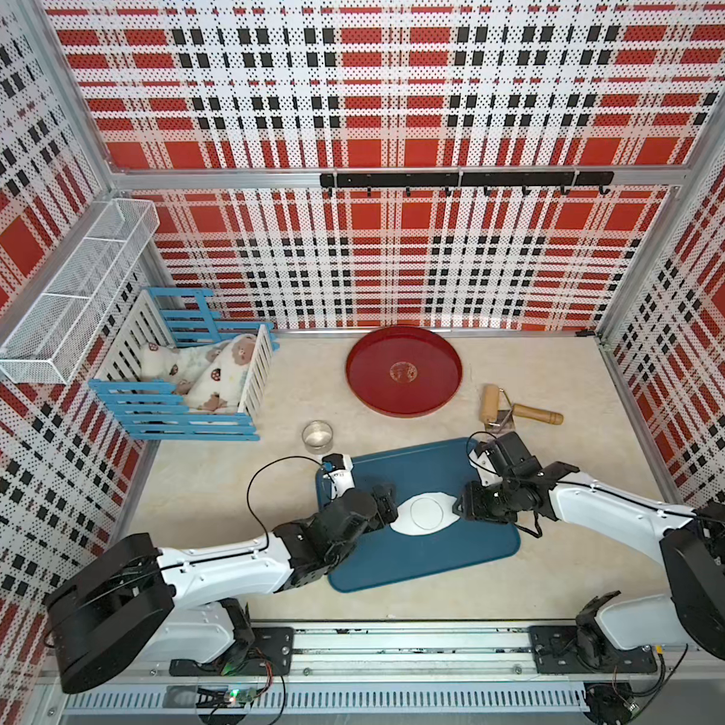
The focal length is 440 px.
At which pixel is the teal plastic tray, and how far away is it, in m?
(321, 493), 0.934 m
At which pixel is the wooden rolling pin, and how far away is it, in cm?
(496, 408), 105.3 cm
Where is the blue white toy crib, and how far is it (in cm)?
(166, 369), 105.4 cm
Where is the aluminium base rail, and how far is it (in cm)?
(304, 668), 73.2 cm
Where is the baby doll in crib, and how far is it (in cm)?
(210, 376), 105.8 cm
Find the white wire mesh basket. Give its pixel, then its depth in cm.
(49, 342), 70.4 cm
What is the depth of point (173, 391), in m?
1.061
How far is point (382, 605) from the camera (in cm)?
79.4
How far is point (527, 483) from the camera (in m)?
0.662
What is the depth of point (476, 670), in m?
0.754
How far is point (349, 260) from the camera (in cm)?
111.8
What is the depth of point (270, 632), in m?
0.762
